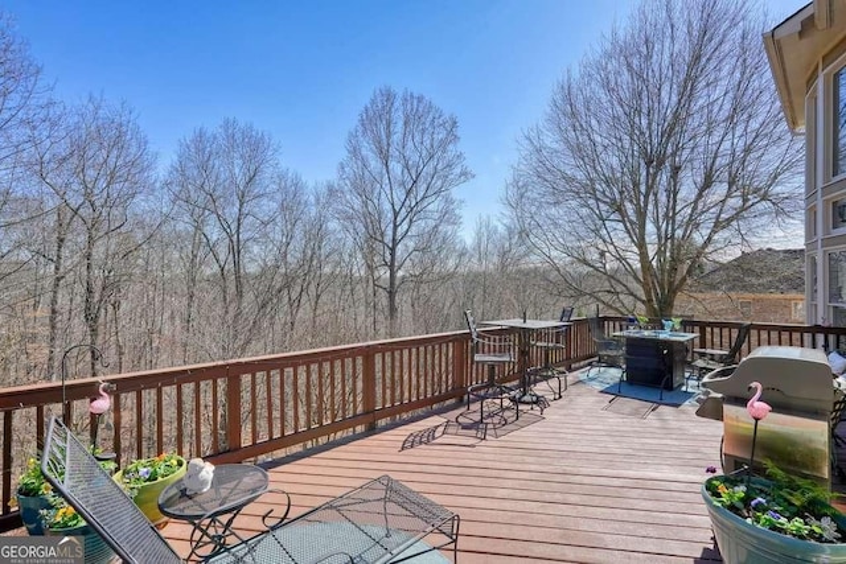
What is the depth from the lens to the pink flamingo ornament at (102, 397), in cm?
212.5
